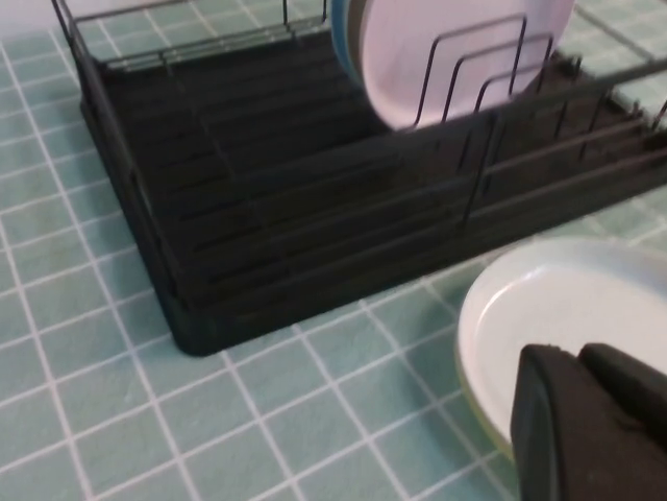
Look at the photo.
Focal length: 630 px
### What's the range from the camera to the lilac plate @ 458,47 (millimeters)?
Maybe 473 mm.

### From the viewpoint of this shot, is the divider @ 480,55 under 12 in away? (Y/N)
N.

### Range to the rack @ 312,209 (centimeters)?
The rack @ 312,209 sits about 48.8 cm away.

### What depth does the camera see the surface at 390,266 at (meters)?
Roughly 0.440 m.

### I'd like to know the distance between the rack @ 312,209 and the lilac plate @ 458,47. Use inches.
My estimate is 6.4 in.

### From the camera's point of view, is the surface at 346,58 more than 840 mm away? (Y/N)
N.

